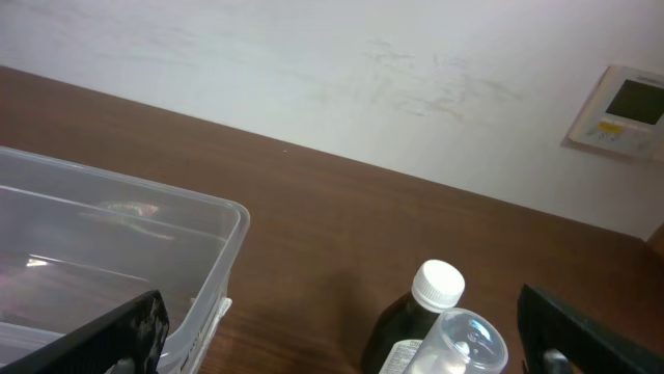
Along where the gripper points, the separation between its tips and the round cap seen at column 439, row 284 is 9.7 cm.
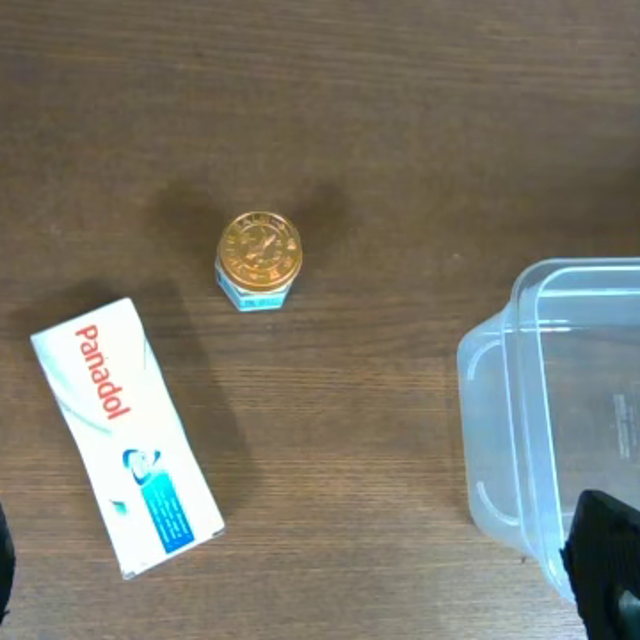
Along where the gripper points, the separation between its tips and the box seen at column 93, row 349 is 16.9 cm.
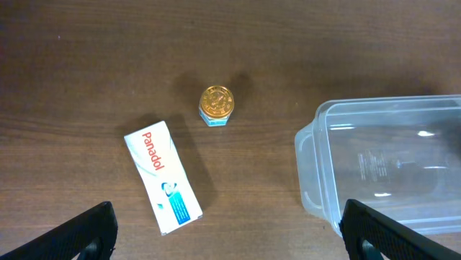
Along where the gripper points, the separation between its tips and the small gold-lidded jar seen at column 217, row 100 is 18.8 cm.
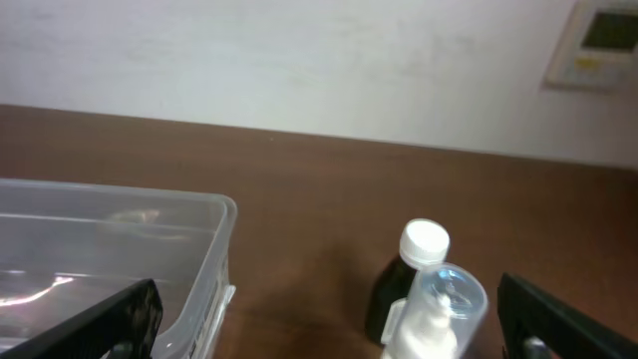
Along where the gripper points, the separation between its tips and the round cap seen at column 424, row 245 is 10.1 cm.
